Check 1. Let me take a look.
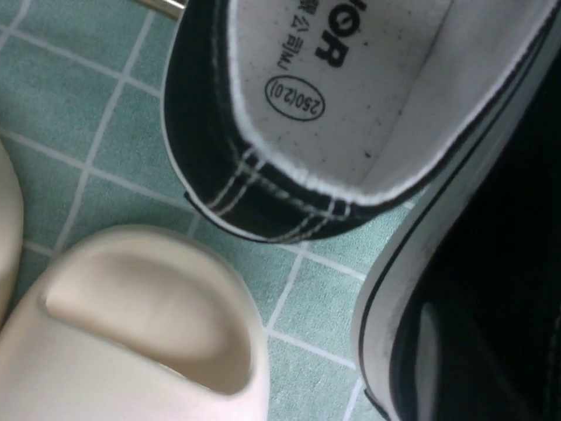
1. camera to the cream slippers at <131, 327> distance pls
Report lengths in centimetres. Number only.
20.6
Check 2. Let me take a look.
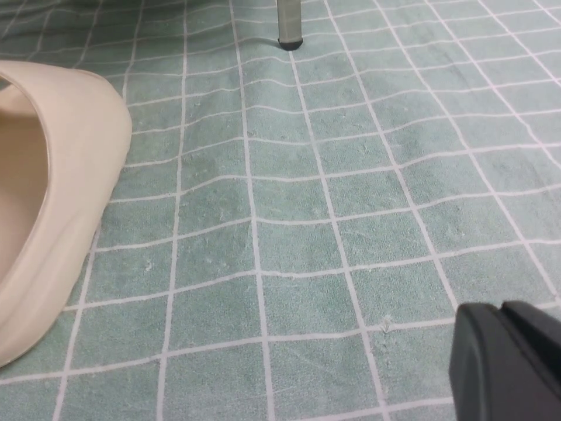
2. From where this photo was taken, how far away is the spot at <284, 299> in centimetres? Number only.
27.6
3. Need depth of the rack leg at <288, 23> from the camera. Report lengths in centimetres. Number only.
46.6
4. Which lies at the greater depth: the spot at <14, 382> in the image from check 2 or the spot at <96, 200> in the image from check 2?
spot at <96, 200> in the image from check 2
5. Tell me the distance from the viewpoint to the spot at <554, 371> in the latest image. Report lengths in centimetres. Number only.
8.3
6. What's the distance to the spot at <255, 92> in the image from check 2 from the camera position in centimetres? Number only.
42.2
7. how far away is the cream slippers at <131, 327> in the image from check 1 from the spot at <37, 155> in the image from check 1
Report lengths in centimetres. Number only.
7.8
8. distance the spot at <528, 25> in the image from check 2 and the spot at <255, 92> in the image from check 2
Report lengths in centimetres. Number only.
25.0
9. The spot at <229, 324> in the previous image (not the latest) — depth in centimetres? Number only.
21.1
